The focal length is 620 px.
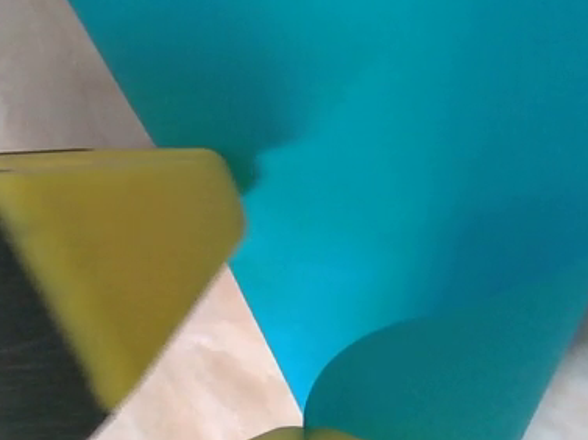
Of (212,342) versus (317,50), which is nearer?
(317,50)

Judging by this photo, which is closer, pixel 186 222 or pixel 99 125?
pixel 186 222

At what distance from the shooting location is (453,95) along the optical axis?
0.283ft

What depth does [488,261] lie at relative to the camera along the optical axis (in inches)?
3.60

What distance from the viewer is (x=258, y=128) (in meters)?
0.11

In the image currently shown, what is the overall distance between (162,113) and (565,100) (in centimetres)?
8.1

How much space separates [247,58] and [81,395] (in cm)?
6.6

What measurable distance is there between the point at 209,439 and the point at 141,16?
12.0cm

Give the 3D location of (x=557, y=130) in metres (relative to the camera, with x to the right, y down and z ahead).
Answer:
(0.034, -0.012, 0.079)

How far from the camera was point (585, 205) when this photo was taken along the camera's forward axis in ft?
0.26

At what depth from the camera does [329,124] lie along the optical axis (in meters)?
0.10

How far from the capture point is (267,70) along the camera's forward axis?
0.11 metres

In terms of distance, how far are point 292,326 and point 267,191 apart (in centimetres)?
3.2

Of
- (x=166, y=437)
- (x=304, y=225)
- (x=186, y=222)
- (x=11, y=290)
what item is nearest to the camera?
(x=11, y=290)

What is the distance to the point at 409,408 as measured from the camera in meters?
0.10

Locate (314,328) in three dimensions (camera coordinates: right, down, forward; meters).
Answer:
(0.004, 0.022, 0.127)

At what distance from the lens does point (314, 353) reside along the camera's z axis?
0.13 metres

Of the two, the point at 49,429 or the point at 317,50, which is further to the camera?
the point at 317,50

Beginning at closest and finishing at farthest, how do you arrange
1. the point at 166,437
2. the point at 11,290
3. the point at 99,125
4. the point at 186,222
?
the point at 11,290, the point at 186,222, the point at 99,125, the point at 166,437

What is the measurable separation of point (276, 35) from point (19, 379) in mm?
67

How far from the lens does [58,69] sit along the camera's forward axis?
153 mm

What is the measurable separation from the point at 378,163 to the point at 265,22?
0.03m

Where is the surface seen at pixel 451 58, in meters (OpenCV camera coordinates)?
(0.022, -0.022, 0.084)
